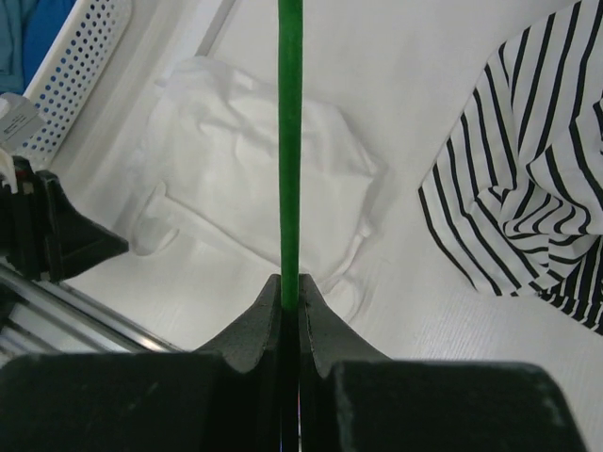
For the surface at <527, 148> versus the surface at <429, 95>, the deeper object is the surface at <429, 95>.
Of the surface at <268, 40> and the surface at <26, 186>, the more remote from the camera is the surface at <268, 40>.
The camera is separated from the surface at <342, 44> by 17 inches.
Of the surface at <598, 159> and the surface at <79, 176>, the shallower in depth is the surface at <598, 159>.
Going straight from the surface at <598, 159> to the surface at <26, 186> covers 17 inches.
As the crow flies, the surface at <268, 40> to the surface at <527, 148> is 12 inches.
The 3D distance between the surface at <79, 176> and the surface at <342, 44> comes to 14 inches.
